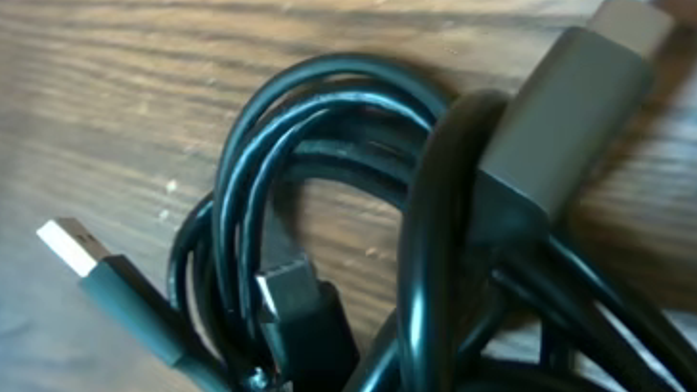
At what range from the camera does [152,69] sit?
16.2cm

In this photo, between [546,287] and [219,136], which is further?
[219,136]

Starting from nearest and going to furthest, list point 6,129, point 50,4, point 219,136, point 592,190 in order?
point 592,190
point 219,136
point 50,4
point 6,129

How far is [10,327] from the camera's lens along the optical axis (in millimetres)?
272

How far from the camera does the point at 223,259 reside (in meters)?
0.13

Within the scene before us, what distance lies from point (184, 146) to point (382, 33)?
69 mm

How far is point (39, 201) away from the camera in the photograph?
0.22 metres

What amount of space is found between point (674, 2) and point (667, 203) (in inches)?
1.15

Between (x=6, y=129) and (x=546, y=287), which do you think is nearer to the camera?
(x=546, y=287)

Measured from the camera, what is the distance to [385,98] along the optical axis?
0.11 metres

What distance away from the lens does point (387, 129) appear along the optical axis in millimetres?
117

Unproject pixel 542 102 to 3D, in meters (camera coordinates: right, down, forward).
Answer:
(0.025, -0.012, 0.079)

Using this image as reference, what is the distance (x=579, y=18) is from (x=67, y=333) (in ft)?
0.71

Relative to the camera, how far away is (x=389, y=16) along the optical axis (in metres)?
0.12

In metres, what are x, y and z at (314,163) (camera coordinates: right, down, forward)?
(-0.007, -0.007, 0.126)

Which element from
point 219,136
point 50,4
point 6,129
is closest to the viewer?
point 219,136

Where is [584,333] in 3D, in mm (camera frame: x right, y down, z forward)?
(32, 19, 85)

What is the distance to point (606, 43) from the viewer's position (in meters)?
0.08

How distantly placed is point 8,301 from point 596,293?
25.7 cm

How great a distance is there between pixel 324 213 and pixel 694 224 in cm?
7.2

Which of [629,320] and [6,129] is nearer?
[629,320]

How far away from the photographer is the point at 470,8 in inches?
4.15
